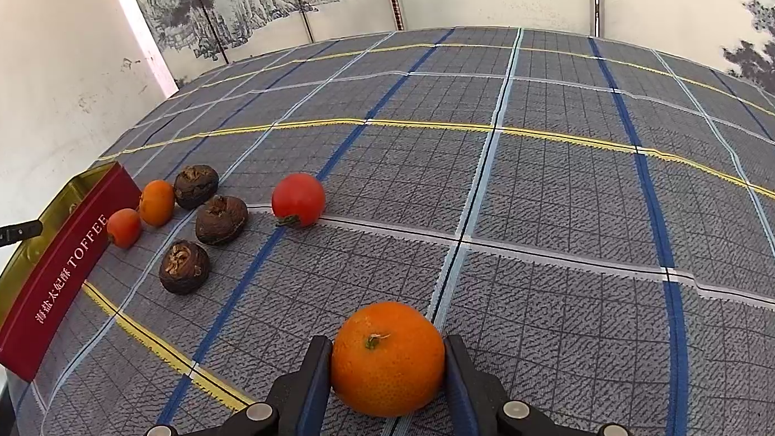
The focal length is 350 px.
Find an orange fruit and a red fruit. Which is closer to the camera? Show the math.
Orange fruit: pixel (386, 349), depth ≈ 10.1 cm
Red fruit: pixel (299, 198), depth ≈ 17.9 cm
Comparison: 10.1 < 17.9
Closer to the camera: orange fruit
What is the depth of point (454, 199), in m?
0.183
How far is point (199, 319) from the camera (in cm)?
16.5
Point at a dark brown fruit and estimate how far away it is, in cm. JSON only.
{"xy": [184, 268], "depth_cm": 17.3}
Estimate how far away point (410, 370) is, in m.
0.099
